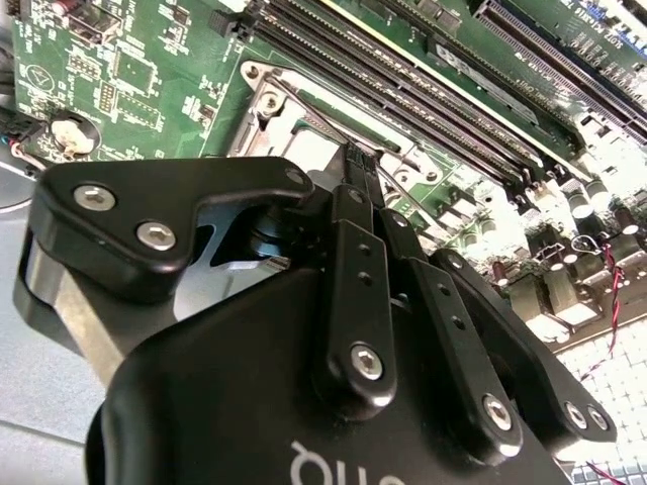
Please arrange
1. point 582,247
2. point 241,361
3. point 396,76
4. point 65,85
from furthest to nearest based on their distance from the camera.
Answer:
point 582,247, point 65,85, point 396,76, point 241,361

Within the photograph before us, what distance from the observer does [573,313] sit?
0.691 ft

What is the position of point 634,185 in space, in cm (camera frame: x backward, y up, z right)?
(-18.3, 2.6, 14.4)

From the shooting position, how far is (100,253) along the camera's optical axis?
7.0cm

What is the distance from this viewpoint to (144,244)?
73 millimetres

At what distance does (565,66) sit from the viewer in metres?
0.141

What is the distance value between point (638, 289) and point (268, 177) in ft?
0.655

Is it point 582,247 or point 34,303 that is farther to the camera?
point 582,247

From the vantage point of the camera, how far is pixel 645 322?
0.191m

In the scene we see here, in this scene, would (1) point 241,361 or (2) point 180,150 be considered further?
(2) point 180,150

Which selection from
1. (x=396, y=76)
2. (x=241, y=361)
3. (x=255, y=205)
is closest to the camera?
(x=241, y=361)

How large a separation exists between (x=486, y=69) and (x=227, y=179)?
112mm

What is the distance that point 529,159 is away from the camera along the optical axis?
0.180 metres

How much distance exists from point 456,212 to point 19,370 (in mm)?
213

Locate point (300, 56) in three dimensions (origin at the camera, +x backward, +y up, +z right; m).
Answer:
(-0.157, 0.073, -0.008)

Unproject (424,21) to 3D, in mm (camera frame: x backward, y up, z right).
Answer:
(-144, 80, 37)

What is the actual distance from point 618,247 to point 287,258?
0.180m

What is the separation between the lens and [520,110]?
145 millimetres

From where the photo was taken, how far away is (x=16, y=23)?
0.169 m

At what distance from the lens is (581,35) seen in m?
0.141

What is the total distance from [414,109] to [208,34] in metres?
0.090

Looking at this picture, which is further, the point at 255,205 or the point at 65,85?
the point at 65,85

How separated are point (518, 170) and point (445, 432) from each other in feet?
0.466
